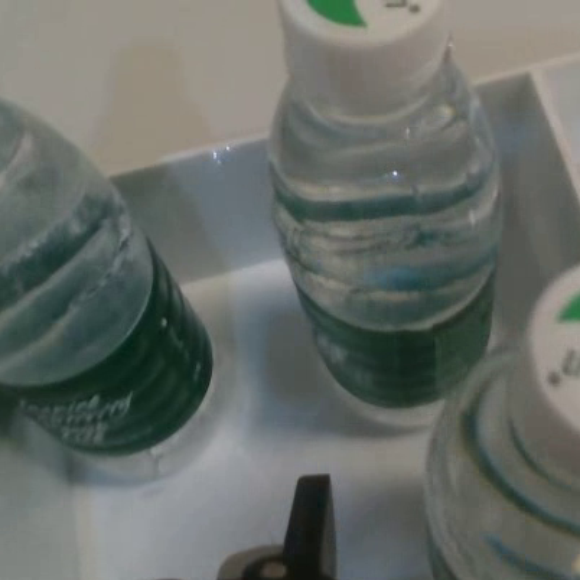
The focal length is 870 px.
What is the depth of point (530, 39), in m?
0.389
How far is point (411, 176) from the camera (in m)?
0.189
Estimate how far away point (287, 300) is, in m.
0.344
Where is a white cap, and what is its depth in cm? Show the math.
Position in the image: (358, 54)
Edges: (286, 58), (443, 58)
Apparent size = 443 − 286 = 157 px
Actual size ≈ 3.0 cm
Distance = focal length × actual size ÷ apparent size = 870 × 3.0 ÷ 157 = 16.6 cm
